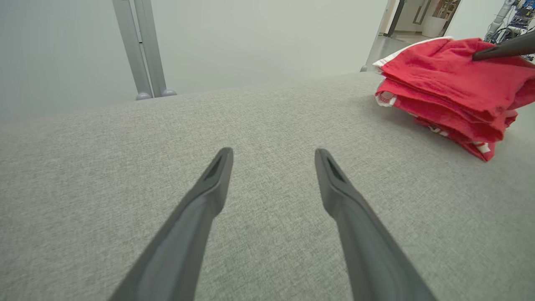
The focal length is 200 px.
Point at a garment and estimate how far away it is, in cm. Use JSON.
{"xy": [451, 87], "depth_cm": 23.9}
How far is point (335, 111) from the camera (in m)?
0.292
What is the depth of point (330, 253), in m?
0.134
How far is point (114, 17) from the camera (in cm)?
44.5
